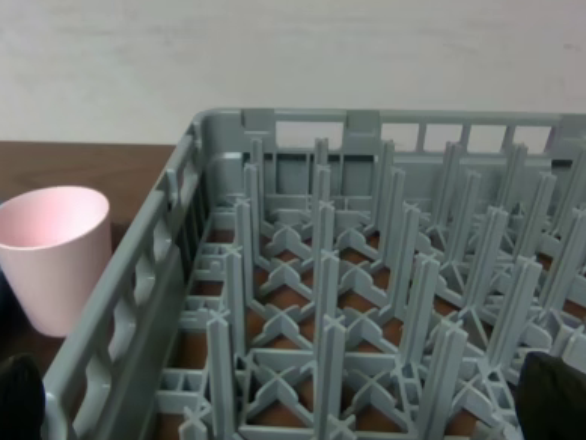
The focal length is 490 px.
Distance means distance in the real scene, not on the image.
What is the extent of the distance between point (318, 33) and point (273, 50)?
0.05m

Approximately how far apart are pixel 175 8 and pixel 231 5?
0.06 meters

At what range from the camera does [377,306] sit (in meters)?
0.35

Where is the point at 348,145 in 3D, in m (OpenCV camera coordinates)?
(0.049, -0.066, 0.433)

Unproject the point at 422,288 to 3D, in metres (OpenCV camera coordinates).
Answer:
(0.073, 0.039, 0.279)

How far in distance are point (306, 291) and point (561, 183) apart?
252 mm

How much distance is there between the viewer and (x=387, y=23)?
533mm

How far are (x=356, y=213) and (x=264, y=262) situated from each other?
10.5 cm

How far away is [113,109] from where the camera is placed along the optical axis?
59.8 cm

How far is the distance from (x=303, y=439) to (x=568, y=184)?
0.32m

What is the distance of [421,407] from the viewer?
0.833 feet

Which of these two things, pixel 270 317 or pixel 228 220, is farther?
pixel 228 220

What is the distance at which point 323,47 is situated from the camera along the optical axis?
54.9 centimetres

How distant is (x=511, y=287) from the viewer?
11.03 inches

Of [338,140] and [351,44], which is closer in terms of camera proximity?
[338,140]

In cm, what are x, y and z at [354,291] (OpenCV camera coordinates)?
(4.5, 5.3, 36.6)

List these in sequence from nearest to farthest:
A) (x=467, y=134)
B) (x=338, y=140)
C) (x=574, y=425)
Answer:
(x=574, y=425) < (x=467, y=134) < (x=338, y=140)

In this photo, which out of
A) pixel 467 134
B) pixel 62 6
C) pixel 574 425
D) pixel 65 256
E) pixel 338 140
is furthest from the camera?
pixel 62 6

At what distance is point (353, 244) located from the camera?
0.42 metres

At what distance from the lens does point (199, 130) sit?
0.40 m

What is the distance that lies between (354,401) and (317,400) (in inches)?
1.30

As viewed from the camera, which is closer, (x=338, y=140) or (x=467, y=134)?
(x=467, y=134)

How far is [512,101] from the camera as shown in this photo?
0.57 meters
